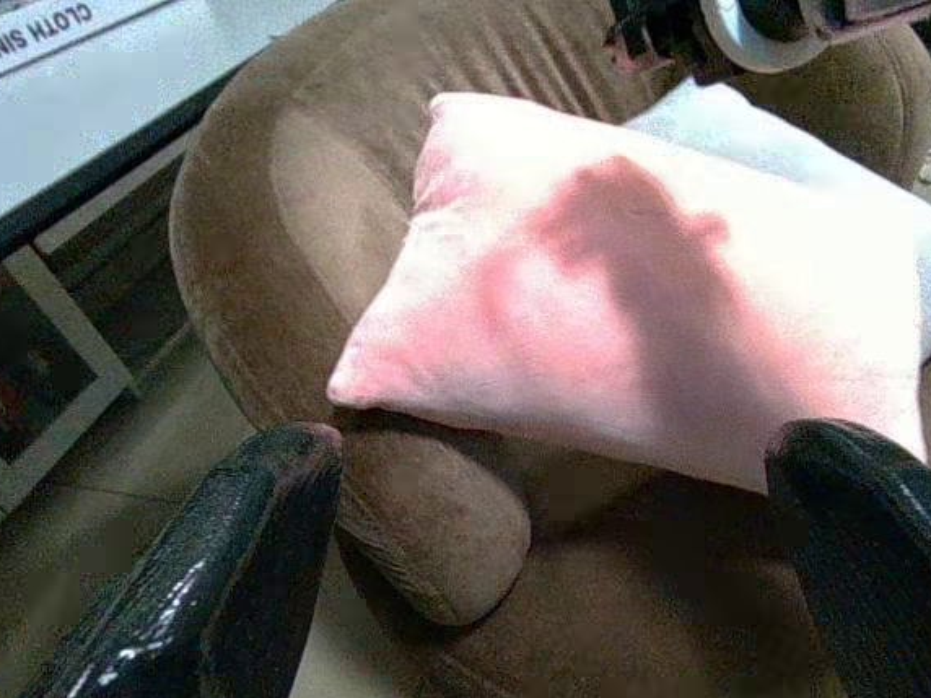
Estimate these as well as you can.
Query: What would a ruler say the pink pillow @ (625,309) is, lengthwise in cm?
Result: 36.4 centimeters
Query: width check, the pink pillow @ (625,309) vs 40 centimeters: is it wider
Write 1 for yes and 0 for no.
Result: 0
